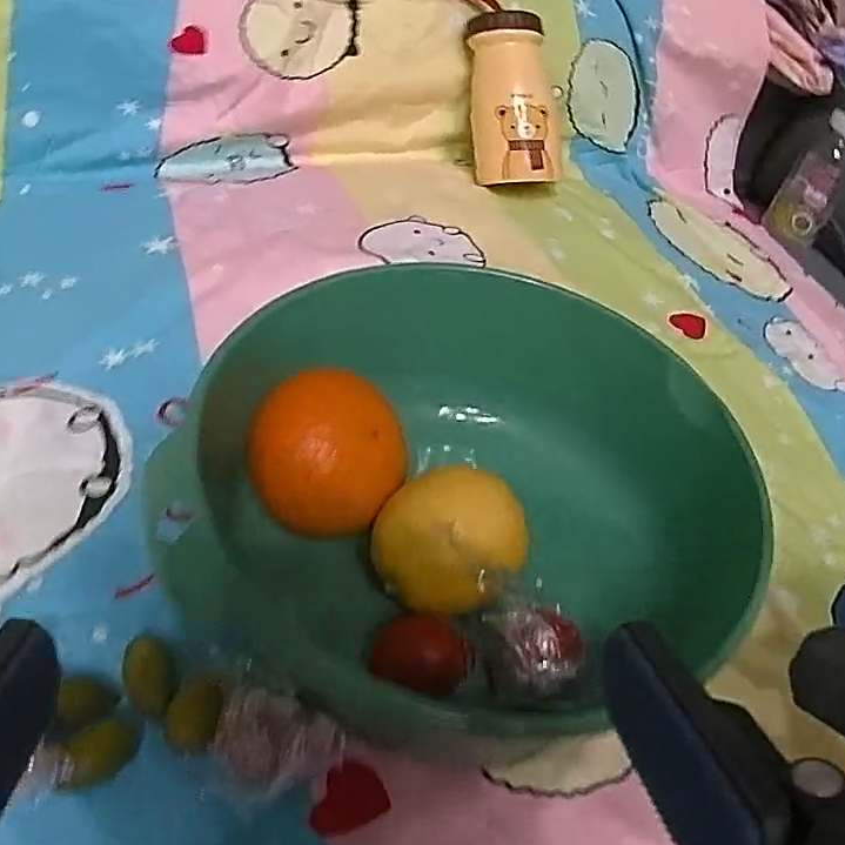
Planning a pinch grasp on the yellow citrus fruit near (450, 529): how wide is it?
2.2 inches
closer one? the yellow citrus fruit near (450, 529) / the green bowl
the yellow citrus fruit
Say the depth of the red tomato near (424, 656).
9.1 inches
